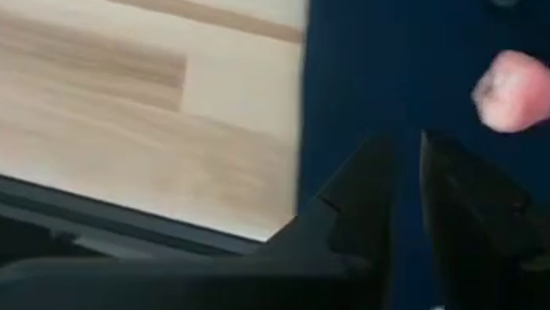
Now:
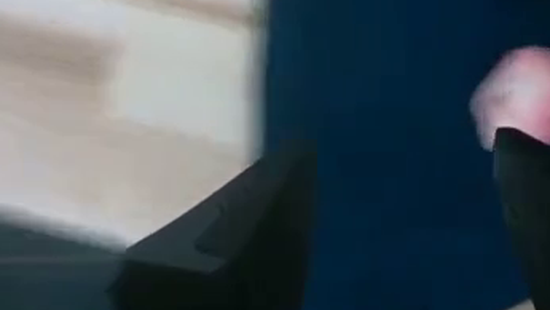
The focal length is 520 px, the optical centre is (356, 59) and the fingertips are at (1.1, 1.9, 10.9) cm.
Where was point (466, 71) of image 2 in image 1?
[464, 70]
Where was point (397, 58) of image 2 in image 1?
[410, 61]
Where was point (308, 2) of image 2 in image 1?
[340, 21]
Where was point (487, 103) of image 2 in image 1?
[481, 93]
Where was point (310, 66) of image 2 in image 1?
[340, 70]
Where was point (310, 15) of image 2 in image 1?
[341, 31]
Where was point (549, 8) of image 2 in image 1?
[524, 22]
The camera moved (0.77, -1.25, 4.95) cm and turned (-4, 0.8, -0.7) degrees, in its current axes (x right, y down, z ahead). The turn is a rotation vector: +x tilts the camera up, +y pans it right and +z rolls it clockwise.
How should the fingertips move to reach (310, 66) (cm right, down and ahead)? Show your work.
Same point in image 1: (340, 70)
Lens distortion: small
Without the rotation = (340, 70) rotated by (4, -0.8, 0.7) degrees = (333, 33)
Parallax in y = 33 - 66 = -33 px
Pixels from centre = 33 - 59 = -26 px
Depth = (focal length * move down - pixels from centre * move ahead) / parallax = (520 * (-1.25) - (-26) * 4.95) / (-33) = (-650 - (-128.7)) / (-33) = -521.3 / (-33) = 15.8 cm
Right of the camera = (x - centre x) * depth / focal length = (310 - 356) * 15.8 / 520 = -1.4 cm
Down from the camera = (y - centre y) * depth / focal length = (66 - 59) * 15.8 / 520 = 0.2 cm
From the fingertips = (right, down, depth) - fingertips = (-1.4, 0.2, 15.8) - (1.1, 1.9, 10.9) = (-2.5, -1.7, 4.9) cm
Is that point where the fingertips would close? no
